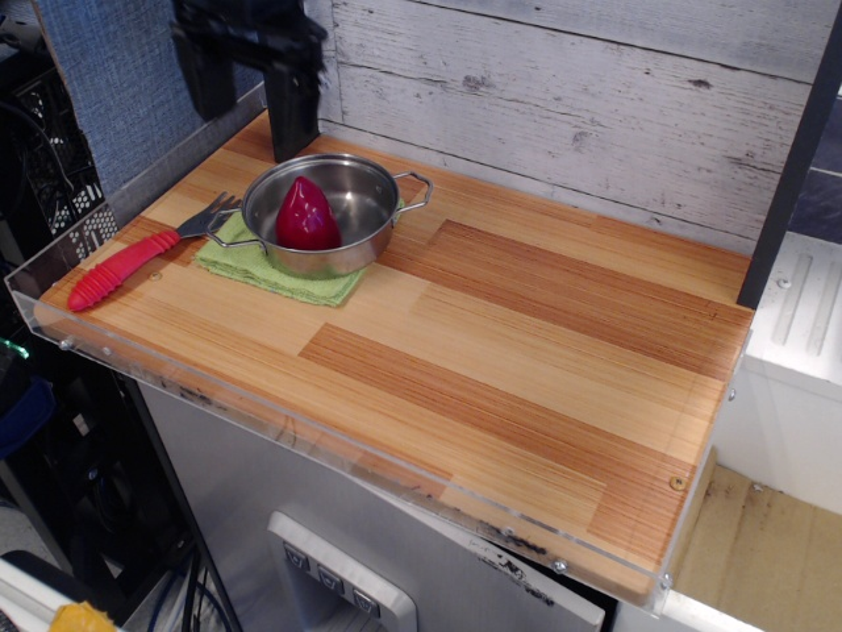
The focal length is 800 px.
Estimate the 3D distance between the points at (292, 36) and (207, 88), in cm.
8.0
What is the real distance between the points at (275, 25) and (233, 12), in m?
0.022
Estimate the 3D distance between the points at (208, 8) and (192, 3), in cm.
1.1
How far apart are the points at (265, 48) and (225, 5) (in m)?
0.029
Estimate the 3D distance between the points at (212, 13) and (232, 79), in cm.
5.6
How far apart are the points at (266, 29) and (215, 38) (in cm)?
4.6
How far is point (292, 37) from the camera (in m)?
0.389
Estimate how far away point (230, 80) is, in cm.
45.8
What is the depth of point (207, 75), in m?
0.441
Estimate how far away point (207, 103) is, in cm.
44.9
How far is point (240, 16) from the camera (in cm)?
39.6
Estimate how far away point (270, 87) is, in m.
0.406
